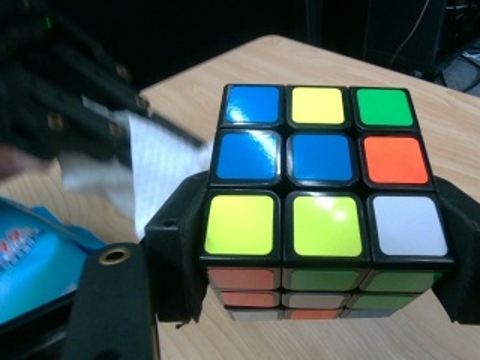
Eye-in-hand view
The colour-scrambled puzzle cube is approximately 49 mm in width.
In the depth comparison of the blue wipes pack and the colour-scrambled puzzle cube, the closer one is the colour-scrambled puzzle cube.
A straight line from the blue wipes pack at (24, 251) to the colour-scrambled puzzle cube at (326, 249) would be 193 mm long.
